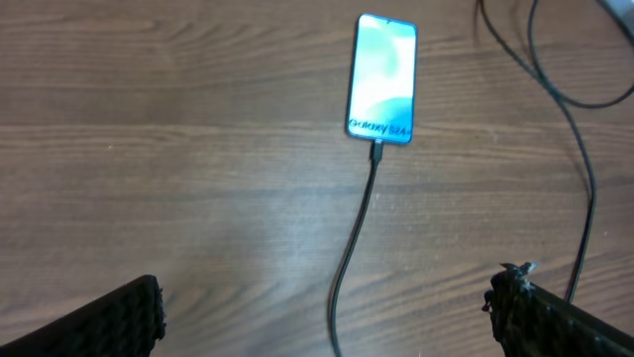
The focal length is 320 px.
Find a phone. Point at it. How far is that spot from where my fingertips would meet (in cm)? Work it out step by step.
Where the fingertips would meet: at (314, 293), depth ≈ 9.5 cm
Phone: at (383, 67), depth ≈ 37.5 cm
Forward = object depth - fingertip depth = 37.5 - 9.5 = 28.0 cm
Right of the fingertips ≈ 7.8 cm
Down from the fingertips ≈ -16.3 cm
Total distance = √(forward² + right² + down²) = √(28.0² + 7.8² + (-16.3)²) = 33.3 cm
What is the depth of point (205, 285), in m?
0.299
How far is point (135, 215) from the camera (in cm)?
30.2
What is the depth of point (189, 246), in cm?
30.4
